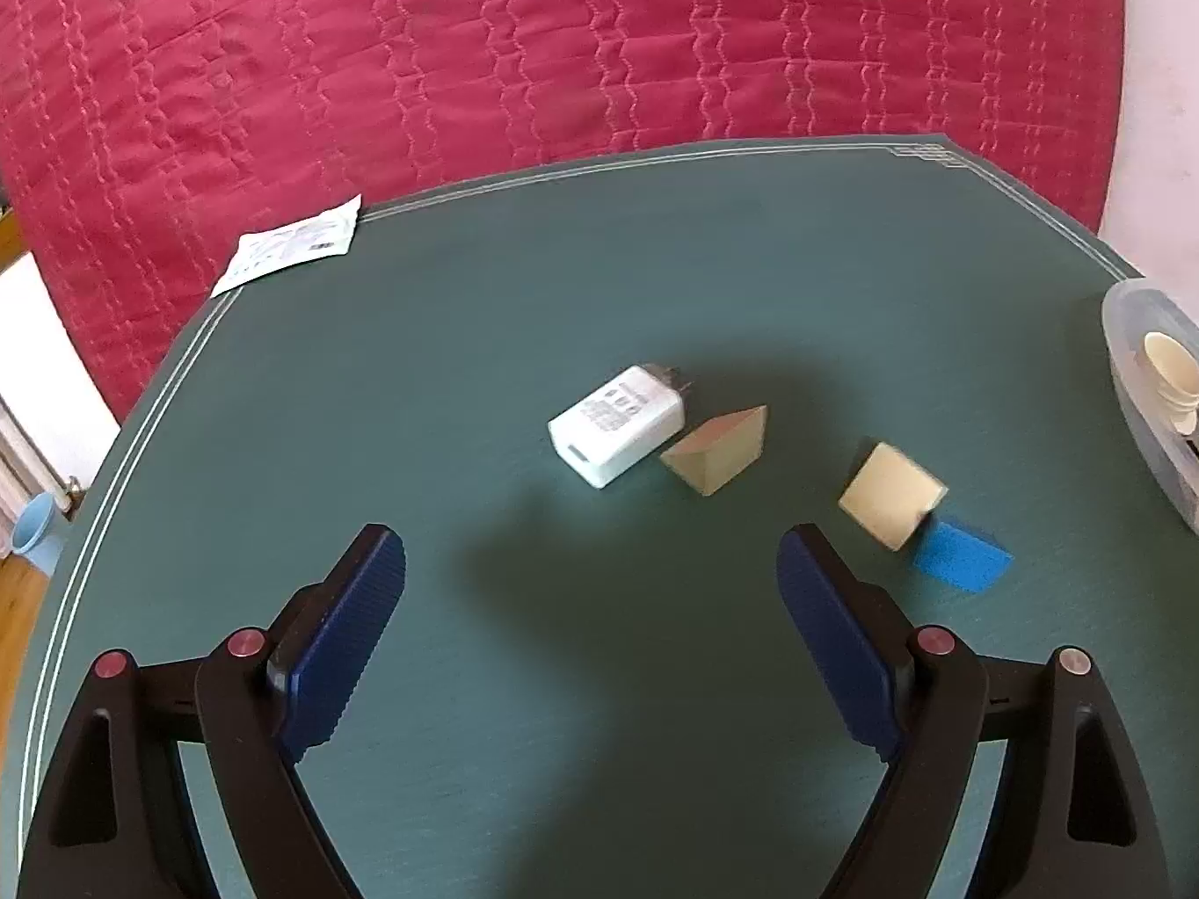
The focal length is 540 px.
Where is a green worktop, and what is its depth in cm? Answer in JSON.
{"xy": [505, 642], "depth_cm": 15.8}
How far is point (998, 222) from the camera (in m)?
0.327
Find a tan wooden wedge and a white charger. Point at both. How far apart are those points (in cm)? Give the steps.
Tan wooden wedge: pixel (719, 447), depth ≈ 18.0 cm
White charger: pixel (614, 424), depth ≈ 19.5 cm
Gap across the image ≈ 3.6 cm
Depth gap = 19.5 - 18.0 = 1.5 cm
Straight-line distance = sqrt(gap across the image^2 + depth gap^2) = sqrt(3.6^2 + 1.5^2) = 3.9 cm
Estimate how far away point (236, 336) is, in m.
0.337
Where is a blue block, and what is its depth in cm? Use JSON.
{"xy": [961, 556], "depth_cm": 13.8}
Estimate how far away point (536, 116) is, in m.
0.482
